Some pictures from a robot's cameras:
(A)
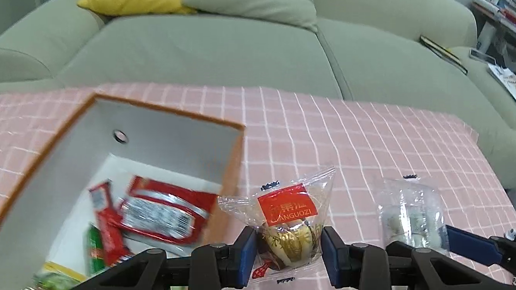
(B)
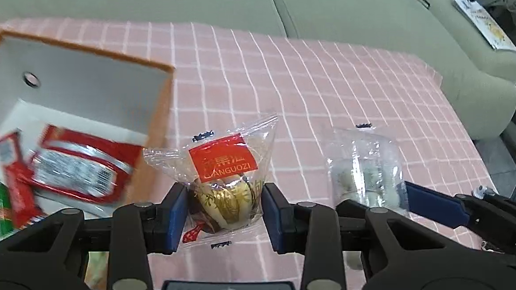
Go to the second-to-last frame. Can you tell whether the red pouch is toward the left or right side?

Left

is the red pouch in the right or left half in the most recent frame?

Left

